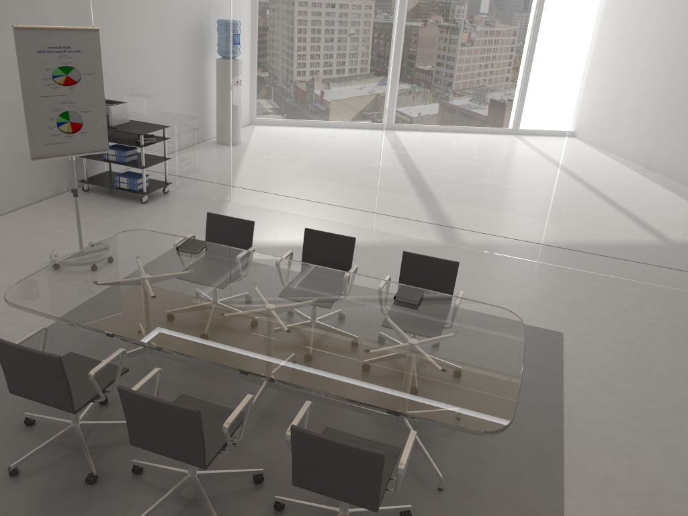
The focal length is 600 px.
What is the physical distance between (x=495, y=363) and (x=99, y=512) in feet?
7.27

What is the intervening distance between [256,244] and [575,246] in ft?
11.1

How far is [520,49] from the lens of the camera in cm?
580

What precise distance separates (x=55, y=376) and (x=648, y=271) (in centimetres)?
562

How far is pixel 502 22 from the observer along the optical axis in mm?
5763

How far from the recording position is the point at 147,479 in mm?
3263

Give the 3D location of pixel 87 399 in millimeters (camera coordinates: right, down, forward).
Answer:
(-1370, 756, 3183)

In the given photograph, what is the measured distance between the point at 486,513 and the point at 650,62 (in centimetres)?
441

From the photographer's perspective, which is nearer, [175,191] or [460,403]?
[460,403]

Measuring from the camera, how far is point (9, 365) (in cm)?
306

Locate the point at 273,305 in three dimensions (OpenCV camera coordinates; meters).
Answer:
(-0.44, 0.29, 3.68)

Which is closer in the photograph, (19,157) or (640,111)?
(640,111)

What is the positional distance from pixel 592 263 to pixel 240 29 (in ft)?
15.1

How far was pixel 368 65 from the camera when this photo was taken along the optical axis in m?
6.33

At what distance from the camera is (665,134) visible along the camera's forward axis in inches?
223

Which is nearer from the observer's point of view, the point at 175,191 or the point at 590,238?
the point at 590,238

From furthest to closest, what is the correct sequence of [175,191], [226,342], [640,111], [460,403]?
[175,191]
[640,111]
[226,342]
[460,403]

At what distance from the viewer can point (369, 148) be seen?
21.8 ft

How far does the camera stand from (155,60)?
7.11m

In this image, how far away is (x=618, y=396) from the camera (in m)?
4.33

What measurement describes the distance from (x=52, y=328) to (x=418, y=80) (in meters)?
4.19

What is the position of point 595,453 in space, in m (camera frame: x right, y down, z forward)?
(1.59, 1.23, 3.76)

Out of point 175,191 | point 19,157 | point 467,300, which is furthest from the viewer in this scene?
point 175,191
